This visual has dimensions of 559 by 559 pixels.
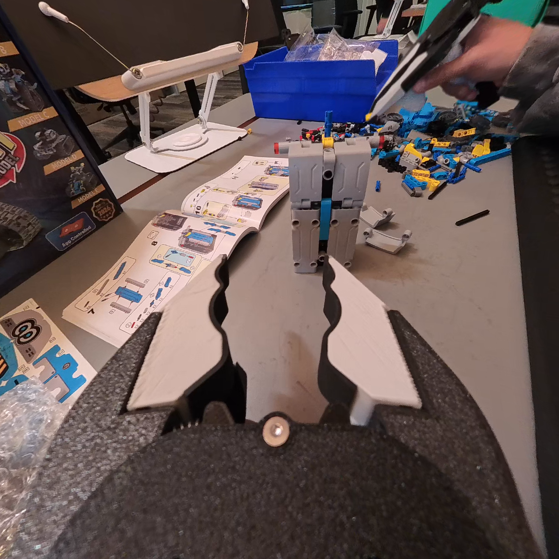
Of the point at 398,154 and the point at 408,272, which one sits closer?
the point at 408,272

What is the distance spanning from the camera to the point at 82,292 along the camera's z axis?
250 mm

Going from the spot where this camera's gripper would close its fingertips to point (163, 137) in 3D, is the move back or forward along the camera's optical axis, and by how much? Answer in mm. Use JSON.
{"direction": "forward", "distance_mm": 388}

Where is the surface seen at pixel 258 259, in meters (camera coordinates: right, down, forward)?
(-0.023, -0.022, 0.260)

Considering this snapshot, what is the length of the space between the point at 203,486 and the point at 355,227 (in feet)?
0.617

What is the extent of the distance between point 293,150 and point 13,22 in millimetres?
345

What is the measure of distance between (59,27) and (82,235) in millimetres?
232

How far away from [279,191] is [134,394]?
30.6 centimetres

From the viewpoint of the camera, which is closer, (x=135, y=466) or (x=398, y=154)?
(x=135, y=466)

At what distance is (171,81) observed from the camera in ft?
1.130

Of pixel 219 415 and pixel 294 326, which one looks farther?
pixel 294 326

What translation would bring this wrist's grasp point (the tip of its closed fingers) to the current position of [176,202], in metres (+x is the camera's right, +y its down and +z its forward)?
(-0.154, -0.100, 0.198)

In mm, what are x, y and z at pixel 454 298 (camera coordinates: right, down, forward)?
(154, 17, 206)

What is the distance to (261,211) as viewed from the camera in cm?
29.4

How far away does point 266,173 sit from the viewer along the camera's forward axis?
14.98 inches

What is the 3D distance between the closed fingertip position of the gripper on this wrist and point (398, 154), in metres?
0.353

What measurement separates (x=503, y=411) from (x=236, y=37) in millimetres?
595

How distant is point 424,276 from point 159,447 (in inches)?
9.59

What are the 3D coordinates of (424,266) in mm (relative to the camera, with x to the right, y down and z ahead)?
(144, -13, 232)

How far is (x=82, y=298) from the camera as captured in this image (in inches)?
9.55

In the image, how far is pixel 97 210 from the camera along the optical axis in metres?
0.313

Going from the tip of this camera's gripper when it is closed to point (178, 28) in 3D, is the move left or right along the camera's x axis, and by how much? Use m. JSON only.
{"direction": "left", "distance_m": 0.146}

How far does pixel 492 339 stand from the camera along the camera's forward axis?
18.0cm

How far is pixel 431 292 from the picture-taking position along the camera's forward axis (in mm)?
212

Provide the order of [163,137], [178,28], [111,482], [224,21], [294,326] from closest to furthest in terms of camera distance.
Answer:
[111,482]
[294,326]
[178,28]
[224,21]
[163,137]

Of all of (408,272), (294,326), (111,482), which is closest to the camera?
(111,482)

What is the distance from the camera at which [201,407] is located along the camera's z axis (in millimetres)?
67
